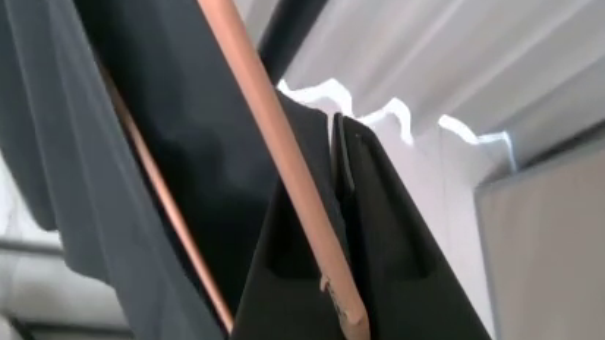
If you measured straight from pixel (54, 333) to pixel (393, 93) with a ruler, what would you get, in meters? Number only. 1.049
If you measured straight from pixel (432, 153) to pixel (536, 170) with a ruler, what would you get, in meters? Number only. 0.295
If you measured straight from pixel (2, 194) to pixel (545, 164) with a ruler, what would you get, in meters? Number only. 1.353
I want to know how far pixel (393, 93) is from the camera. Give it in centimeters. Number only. 139.9
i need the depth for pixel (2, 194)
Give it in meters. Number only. 1.008
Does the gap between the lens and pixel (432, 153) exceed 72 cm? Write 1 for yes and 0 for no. 1
